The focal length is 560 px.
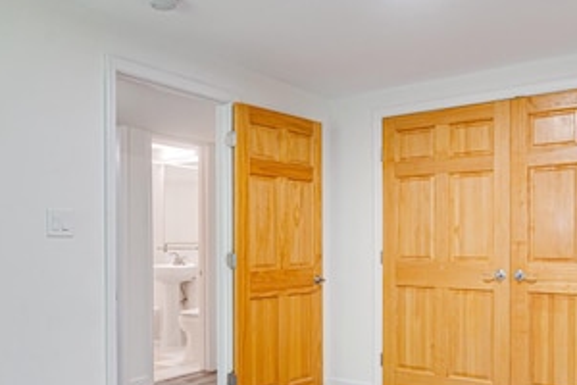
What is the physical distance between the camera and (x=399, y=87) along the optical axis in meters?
4.11

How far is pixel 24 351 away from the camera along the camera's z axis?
2.38 metres

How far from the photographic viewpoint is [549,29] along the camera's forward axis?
9.93 feet

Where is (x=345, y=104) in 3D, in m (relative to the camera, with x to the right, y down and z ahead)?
(0.43, -0.64, 4.39)

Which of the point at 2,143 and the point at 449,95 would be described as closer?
the point at 2,143

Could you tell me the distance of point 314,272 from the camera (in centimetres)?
398

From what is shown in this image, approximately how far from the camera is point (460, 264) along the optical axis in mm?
3715

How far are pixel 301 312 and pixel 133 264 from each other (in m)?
1.53

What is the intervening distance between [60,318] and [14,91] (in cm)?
101

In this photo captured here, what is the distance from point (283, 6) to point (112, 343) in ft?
5.96

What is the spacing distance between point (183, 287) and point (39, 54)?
14.9 ft

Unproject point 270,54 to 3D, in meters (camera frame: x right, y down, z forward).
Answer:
(-0.10, -0.78, 3.42)

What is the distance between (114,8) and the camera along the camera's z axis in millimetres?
2754

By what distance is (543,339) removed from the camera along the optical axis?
3.36 m

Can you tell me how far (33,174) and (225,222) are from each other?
126cm

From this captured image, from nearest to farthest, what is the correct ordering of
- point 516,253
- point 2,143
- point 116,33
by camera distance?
point 2,143 → point 116,33 → point 516,253

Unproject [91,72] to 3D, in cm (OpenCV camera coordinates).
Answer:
(-94, -55, 278)

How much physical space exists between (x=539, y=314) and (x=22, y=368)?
9.49 feet

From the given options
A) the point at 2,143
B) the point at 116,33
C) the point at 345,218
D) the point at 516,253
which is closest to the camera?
the point at 2,143

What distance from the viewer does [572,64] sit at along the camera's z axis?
11.2 feet

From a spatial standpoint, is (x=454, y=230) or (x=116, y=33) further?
(x=454, y=230)

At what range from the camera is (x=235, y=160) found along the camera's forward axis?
3.51 m

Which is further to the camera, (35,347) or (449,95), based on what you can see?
(449,95)
